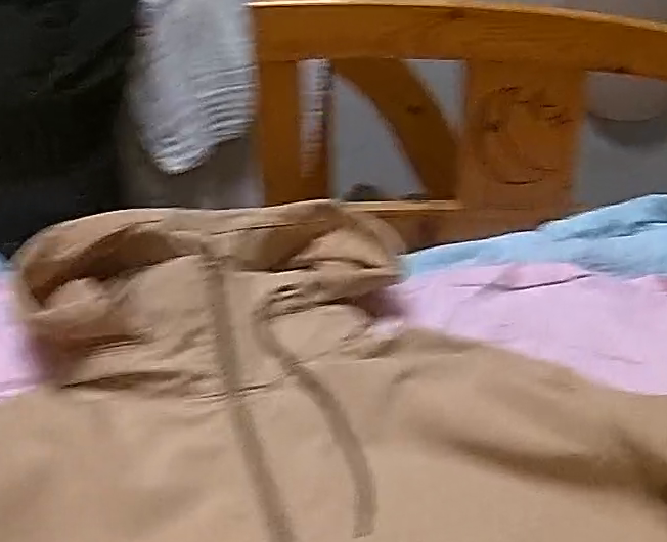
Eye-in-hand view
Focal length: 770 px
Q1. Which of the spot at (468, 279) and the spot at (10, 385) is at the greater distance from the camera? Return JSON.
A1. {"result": "spot at (468, 279)"}

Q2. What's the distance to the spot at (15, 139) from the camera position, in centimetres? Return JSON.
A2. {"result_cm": 91.1}

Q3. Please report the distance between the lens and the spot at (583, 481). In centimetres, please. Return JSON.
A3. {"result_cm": 48.9}

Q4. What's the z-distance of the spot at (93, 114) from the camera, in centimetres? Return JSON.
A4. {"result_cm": 94.9}

